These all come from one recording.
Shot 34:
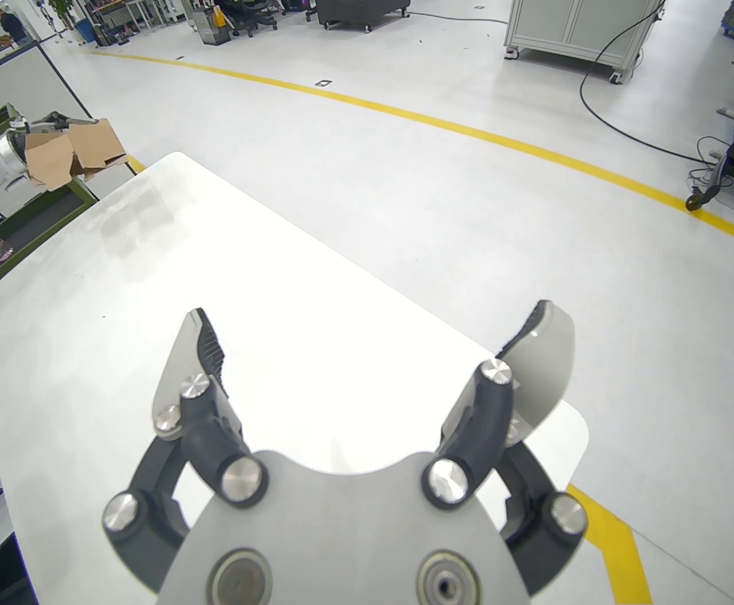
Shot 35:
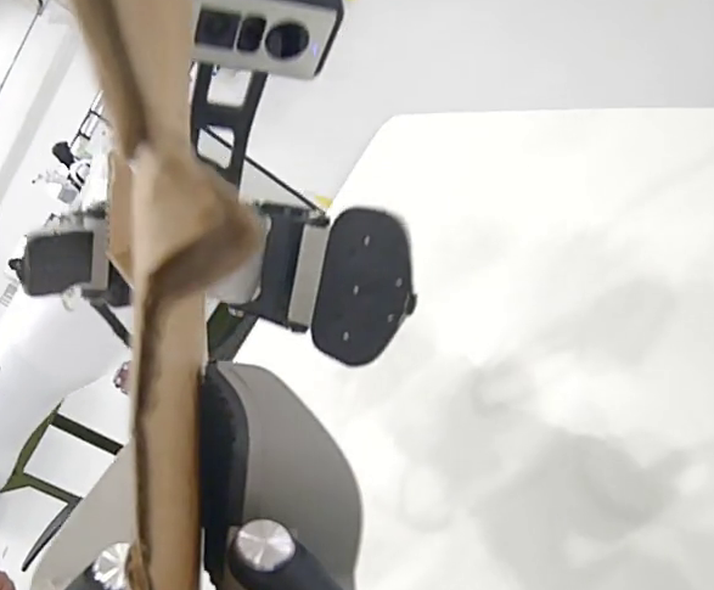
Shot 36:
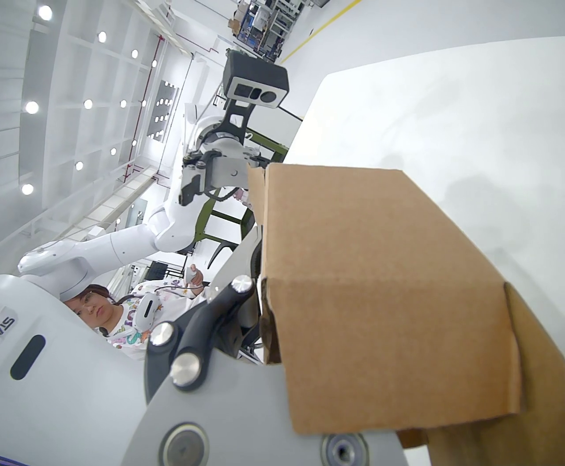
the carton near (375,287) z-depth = 6.3cm
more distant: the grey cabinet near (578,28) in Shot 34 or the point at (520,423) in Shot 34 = The grey cabinet near (578,28) in Shot 34
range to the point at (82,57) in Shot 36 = 351.3cm
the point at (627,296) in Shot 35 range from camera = 34.7cm
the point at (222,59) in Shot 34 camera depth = 243.9cm
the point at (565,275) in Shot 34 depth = 106.2cm
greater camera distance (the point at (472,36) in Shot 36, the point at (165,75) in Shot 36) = The point at (165,75) in Shot 36
